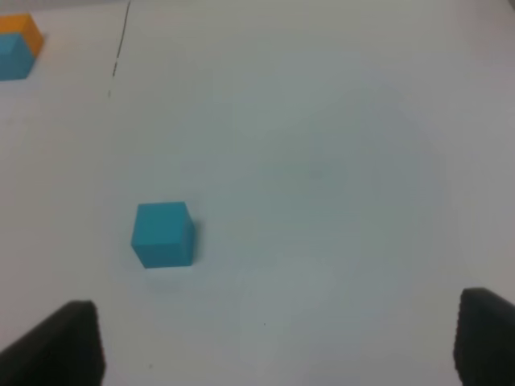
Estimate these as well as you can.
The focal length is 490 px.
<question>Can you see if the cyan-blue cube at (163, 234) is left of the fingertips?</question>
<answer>yep</answer>
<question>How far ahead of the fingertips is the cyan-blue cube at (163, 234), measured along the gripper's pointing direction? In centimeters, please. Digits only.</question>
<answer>25.3</answer>
